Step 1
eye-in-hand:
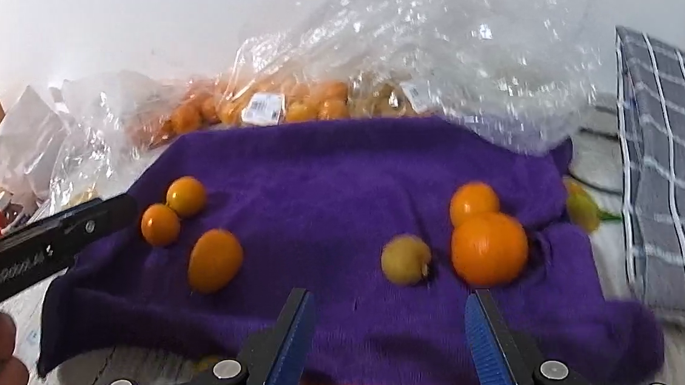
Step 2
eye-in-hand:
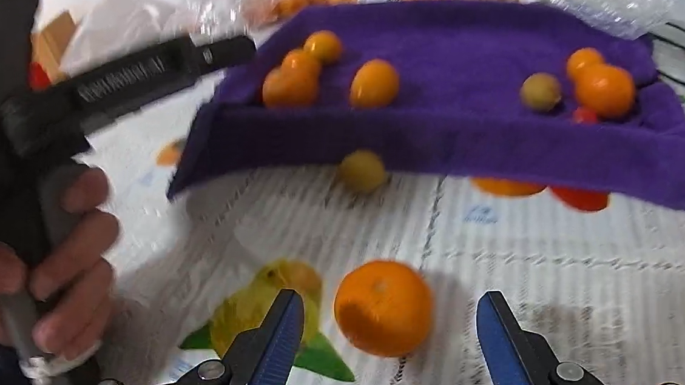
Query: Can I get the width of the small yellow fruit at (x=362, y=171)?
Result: 0.025m
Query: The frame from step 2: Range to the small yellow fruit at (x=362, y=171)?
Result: 0.207m
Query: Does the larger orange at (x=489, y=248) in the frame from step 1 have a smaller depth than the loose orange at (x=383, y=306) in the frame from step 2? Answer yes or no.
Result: no
